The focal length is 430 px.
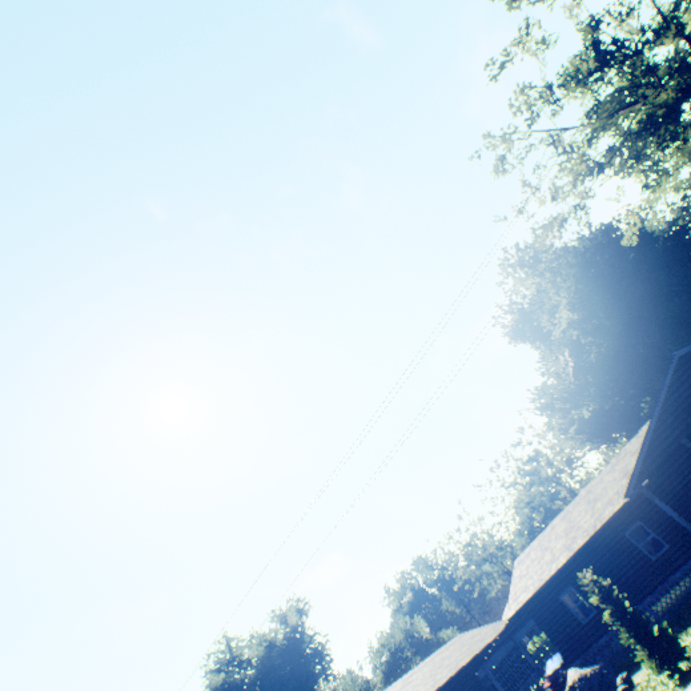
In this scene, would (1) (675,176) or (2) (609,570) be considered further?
(1) (675,176)

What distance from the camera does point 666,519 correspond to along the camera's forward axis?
19.4 m

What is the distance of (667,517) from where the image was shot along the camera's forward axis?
19.4 metres

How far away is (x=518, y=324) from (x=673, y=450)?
3077 cm

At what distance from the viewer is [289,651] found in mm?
68551

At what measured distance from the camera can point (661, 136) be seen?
1716 centimetres

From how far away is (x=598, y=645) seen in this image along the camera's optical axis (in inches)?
794

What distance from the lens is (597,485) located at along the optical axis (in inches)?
966

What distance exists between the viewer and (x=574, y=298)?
1426 inches

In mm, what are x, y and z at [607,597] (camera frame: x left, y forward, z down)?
(-8970, 13509, 8598)

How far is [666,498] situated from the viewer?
1955 centimetres

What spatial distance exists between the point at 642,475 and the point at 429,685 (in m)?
19.5

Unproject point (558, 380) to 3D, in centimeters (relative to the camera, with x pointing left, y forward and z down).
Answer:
(-2037, 3924, 343)

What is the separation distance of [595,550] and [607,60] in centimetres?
2218

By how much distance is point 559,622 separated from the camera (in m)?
21.4

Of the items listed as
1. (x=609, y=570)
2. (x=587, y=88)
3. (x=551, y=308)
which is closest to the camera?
(x=587, y=88)

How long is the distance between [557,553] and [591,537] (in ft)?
9.50

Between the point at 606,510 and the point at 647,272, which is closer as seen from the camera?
the point at 606,510

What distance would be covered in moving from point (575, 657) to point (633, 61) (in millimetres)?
27779

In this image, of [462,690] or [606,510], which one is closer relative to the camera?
[606,510]

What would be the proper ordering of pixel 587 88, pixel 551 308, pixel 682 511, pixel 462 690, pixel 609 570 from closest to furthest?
pixel 587 88 < pixel 682 511 < pixel 609 570 < pixel 462 690 < pixel 551 308

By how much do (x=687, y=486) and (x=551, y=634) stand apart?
10596 mm

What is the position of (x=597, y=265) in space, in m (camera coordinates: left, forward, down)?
(-26.18, 43.29, -8.07)
